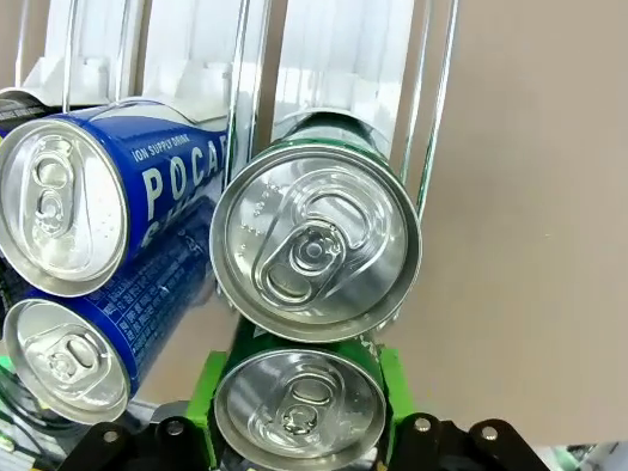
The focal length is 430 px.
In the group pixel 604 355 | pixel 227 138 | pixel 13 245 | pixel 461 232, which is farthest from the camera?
pixel 604 355

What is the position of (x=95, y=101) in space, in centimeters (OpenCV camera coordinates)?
(-12.3, -7.5, 21.5)

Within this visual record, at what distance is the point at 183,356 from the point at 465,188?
21.7 centimetres

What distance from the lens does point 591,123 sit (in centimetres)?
21.6

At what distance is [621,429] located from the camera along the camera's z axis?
0.975 ft

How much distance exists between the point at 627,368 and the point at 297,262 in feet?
1.066

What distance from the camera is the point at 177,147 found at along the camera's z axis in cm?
13.9

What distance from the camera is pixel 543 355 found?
271mm

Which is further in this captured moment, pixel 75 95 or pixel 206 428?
pixel 75 95

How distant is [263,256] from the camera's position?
10.2 cm

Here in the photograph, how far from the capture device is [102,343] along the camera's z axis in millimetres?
116

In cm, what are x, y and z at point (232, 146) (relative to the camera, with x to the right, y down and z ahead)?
(-4.1, -4.5, 21.4)

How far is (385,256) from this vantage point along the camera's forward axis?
0.336ft

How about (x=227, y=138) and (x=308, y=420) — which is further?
(x=227, y=138)

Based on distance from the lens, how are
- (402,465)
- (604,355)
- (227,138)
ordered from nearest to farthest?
1. (402,465)
2. (227,138)
3. (604,355)

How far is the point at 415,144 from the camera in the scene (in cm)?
22.8

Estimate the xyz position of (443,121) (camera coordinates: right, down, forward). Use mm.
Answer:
(70, -62, 223)

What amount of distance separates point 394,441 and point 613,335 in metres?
0.266

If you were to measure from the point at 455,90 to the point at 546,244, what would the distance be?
0.111 meters

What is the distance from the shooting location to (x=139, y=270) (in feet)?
0.474

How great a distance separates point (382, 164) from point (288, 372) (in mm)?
56

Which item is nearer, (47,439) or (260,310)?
(260,310)

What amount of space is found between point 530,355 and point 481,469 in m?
0.217
